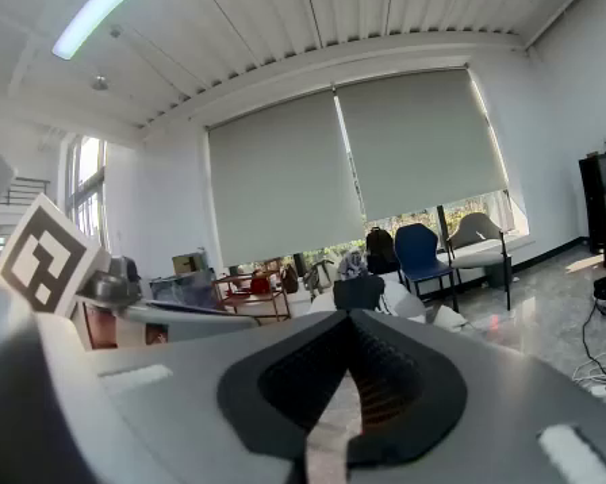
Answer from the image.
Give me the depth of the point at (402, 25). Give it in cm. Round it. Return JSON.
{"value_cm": 123}
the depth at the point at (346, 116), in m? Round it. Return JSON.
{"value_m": 1.93}
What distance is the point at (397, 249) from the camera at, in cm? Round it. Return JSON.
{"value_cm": 180}
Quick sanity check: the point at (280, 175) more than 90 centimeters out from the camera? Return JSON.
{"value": true}
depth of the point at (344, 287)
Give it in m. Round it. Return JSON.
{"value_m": 1.83}
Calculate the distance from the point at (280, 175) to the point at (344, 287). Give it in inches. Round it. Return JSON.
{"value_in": 54}
